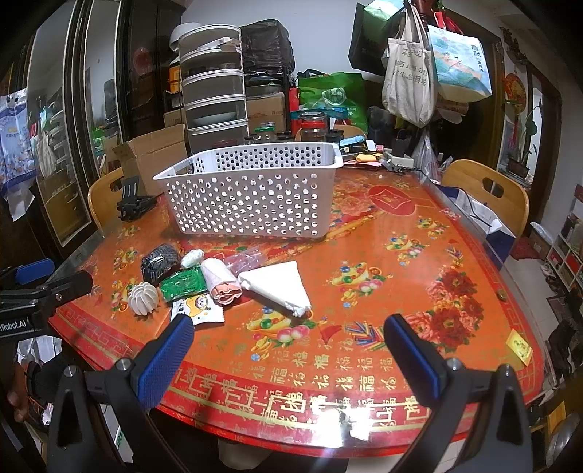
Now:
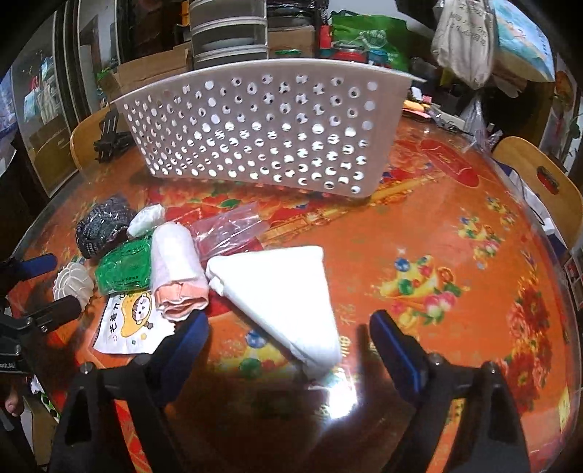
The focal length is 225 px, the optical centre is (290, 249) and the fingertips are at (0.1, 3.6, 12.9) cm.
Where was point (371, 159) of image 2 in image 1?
[320, 214]
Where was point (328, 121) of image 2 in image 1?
[294, 197]
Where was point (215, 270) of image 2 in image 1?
[244, 276]
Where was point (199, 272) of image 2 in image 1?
[235, 279]
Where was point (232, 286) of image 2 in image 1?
[254, 283]
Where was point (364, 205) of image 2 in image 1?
[322, 241]
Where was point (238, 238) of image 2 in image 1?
[251, 265]
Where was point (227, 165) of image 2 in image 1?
[237, 225]
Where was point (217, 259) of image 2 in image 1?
[244, 272]
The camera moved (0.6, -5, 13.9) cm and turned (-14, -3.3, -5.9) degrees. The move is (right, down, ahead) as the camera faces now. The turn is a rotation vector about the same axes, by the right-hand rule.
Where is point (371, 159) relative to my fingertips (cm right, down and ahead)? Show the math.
Match in image 1: (320, 214)
Lens distortion: too large to triangulate
Depth by eye ≈ 16.3 cm
Right of the camera ≈ 6.6 cm
Down from the camera ≈ -7.3 cm
Offset = (right, down, depth) − fingertips = (6.6, -7.3, 16.3) − (0.1, 3.6, 12.9) = (6.5, -10.9, 3.4) cm
Is that point where the fingertips would close? no
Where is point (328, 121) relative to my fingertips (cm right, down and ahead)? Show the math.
Match in image 1: (294, 197)
Lens distortion: too large to triangulate
Depth by eye ≈ 14.2 cm
Right of the camera ≈ 2.8 cm
Down from the camera ≈ -9.3 cm
Offset = (right, down, depth) − fingertips = (2.8, -9.3, 14.2) − (0.1, 3.6, 12.9) = (2.7, -12.9, 1.3) cm
Is that point where the fingertips would close? no
